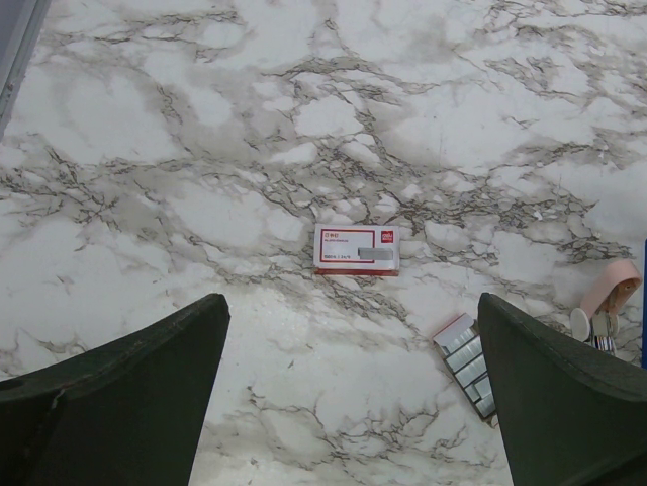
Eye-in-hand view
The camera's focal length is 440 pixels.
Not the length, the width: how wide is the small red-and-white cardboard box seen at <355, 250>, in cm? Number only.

3.9

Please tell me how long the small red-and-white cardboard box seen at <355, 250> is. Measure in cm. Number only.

6.7

